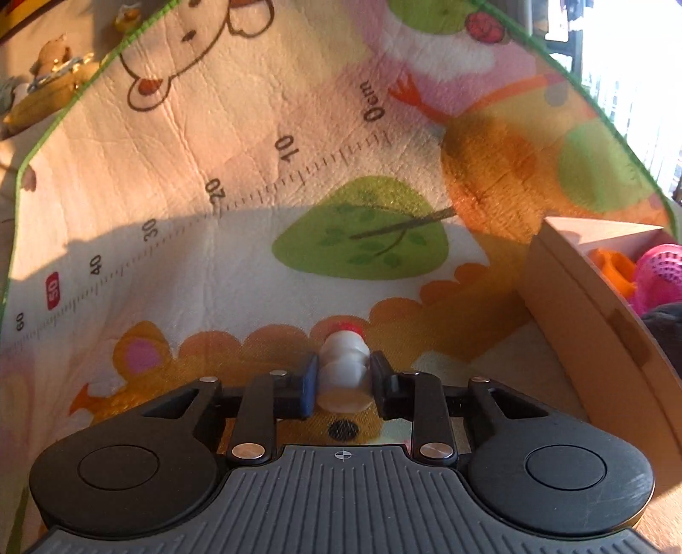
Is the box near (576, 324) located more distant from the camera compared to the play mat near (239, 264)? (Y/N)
N.
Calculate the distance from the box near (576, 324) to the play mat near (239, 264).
Roughly 255 mm.
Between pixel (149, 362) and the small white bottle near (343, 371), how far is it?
Roughly 126 mm.
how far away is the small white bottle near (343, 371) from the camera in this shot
Roughly 129 mm.
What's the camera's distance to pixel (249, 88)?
Roughly 297 mm.
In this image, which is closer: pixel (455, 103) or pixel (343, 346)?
Pixel (343, 346).
